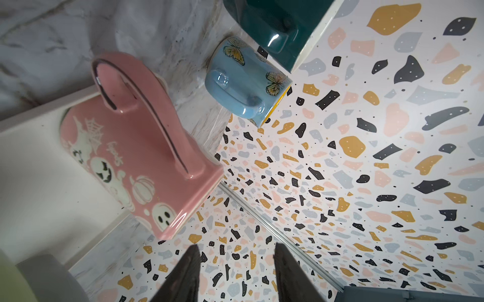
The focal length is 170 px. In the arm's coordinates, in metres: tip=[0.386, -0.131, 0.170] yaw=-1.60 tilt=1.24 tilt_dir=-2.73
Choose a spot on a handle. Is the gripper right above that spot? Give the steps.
Handle: at (142, 84)
Going straight down, the gripper lands at: (25, 69)
Gap right in the image ≈ 0.036 m
Gap up in the image ≈ -0.003 m
Image right, in the arm's axes = (cos(yaw), sin(yaw)) = (cos(-1.60), sin(-1.60)) = (-0.029, -1.000)
Image up, in the arm's axes = (-sin(yaw), cos(yaw)) = (1.000, -0.029)
Move = gap right × image right + gap up × image up = 0.036 × (-0.029, -1.000) + (-0.003) × (1.000, -0.029) = (-0.004, -0.036) m
Target = tip + move = (0.386, -0.131) + (-0.004, -0.036) = (0.382, -0.167) m
Distance to move = √((-0.004)² + (-0.036)²) = 0.036 m
Lined up (within 0.02 m)? 0.036 ≥ 0.02, so no
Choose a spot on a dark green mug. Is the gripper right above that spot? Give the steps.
Dark green mug: at (274, 32)
Going straight down, the gripper lands at: (25, 69)
Gap right in the image ≈ 0.134 m
Gap up in the image ≈ -0.027 m (measured parallel to the ground, though from here the point appears above the landing spot)
Image right, in the arm's axes = (cos(yaw), sin(yaw)) = (cos(-1.60), sin(-1.60)) = (-0.029, -1.000)
Image up, in the arm's axes = (-sin(yaw), cos(yaw)) = (1.000, -0.029)
Move = gap right × image right + gap up × image up = 0.134 × (-0.029, -1.000) + (-0.027) × (1.000, -0.029) = (-0.031, -0.133) m
Target = tip + move = (0.386, -0.131) + (-0.031, -0.133) = (0.355, -0.264) m
Distance to move = √((-0.031)² + (-0.133)²) = 0.137 m
Lined up (within 0.02 m)? 0.137 ≥ 0.02, so no
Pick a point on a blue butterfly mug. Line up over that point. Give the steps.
Blue butterfly mug: at (246, 83)
Going straight down, the gripper lands at: (25, 69)
Gap right in the image ≈ 0.133 m
Gap up in the image ≈ -0.129 m
Image right, in the arm's axes = (cos(yaw), sin(yaw)) = (cos(-1.60), sin(-1.60)) = (-0.029, -1.000)
Image up, in the arm's axes = (-sin(yaw), cos(yaw)) = (1.000, -0.029)
Move = gap right × image right + gap up × image up = 0.133 × (-0.029, -1.000) + (-0.129) × (1.000, -0.029) = (-0.133, -0.129) m
Target = tip + move = (0.386, -0.131) + (-0.133, -0.129) = (0.253, -0.260) m
Distance to move = √((-0.133)² + (-0.129)²) = 0.185 m
Lined up to begin with (within 0.02 m)? 0.185 ≥ 0.02, so no
